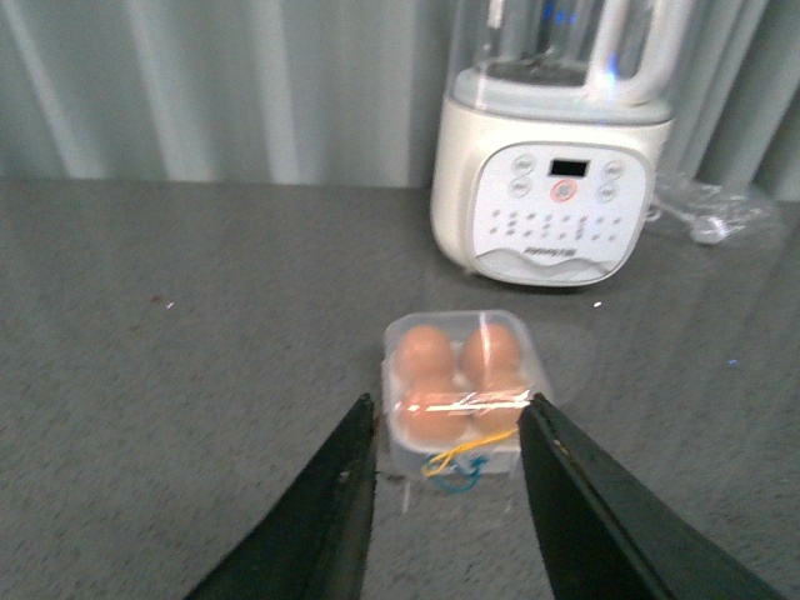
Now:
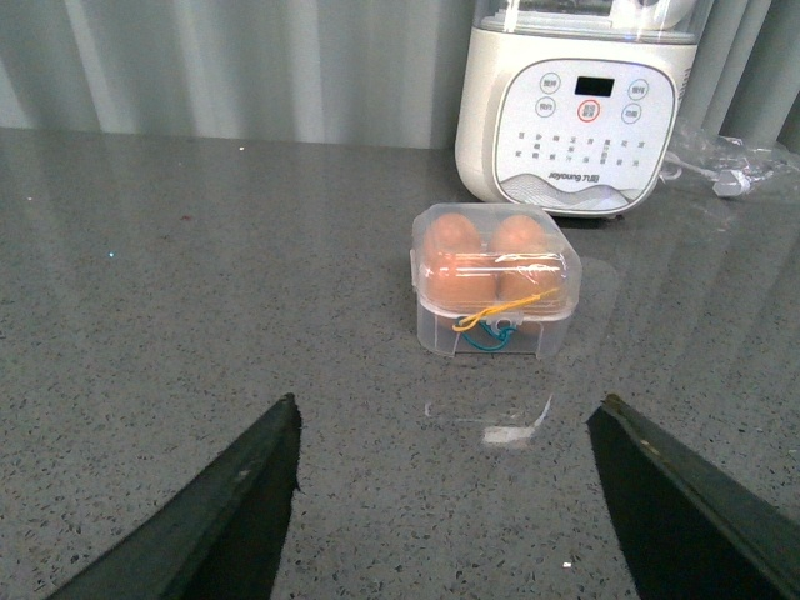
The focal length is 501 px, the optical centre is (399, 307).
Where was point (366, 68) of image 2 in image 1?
[340, 110]
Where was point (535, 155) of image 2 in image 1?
[510, 232]
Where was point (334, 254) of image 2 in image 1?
[308, 344]
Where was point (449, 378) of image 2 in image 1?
[422, 510]
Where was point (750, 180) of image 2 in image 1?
[727, 228]
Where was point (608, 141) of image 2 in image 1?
[584, 218]
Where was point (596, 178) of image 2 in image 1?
[573, 252]
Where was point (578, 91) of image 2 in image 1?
[552, 173]
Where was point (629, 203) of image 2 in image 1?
[605, 274]
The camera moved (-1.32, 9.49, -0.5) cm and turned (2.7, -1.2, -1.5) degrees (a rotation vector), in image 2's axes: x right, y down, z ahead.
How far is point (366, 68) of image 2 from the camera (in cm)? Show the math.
Match in image 1: (340, 110)
Lens distortion: small
With the camera's turn undone = (340, 110) rotated by (-2.7, 1.2, 1.5) degrees = (356, 136)
Parallax in y = 136 - 68 = 68 px
Pixels from centre = 136 - 307 = -171 px
Depth = (focal length × move down - pixels from centre × move ahead) / parallax = (501 × 9.49 - (-171) × (-0.5)) / 68 = (4754.49 - 85.5) / 68 = 4668.99 / 68 = 68.7 cm
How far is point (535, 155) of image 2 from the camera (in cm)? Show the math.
Match in image 1: (510, 232)
Lens distortion: small
With the camera's turn undone = (510, 232) rotated by (-2.7, 1.2, 1.5) degrees = (522, 259)
Parallax in y = 259 - 155 = 104 px
Pixels from centre = 259 - 307 = -48 px
Depth = (focal length × move down - pixels from centre × move ahead) / parallax = (501 × 9.49 - (-48) × (-0.5)) / 104 = (4754.49 - 24) / 104 = 4730.49 / 104 = 45.5 cm
